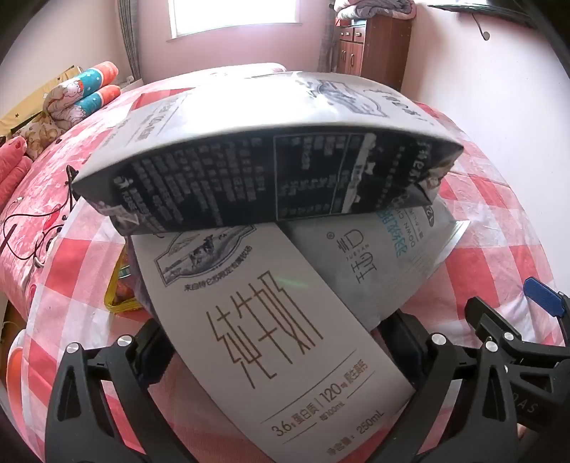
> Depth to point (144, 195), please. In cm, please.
5.7 cm
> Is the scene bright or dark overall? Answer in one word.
Bright
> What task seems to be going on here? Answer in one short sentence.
A gripper seems to be picking up packaged items from a checked cloth.
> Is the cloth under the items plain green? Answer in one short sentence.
No, it has a red and white checked pattern.
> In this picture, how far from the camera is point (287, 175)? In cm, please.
6.0 cm
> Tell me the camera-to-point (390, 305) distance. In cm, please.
8.0 cm
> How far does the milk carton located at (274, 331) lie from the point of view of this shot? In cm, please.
6.1 cm
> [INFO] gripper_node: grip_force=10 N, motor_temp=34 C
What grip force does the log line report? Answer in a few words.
10 N
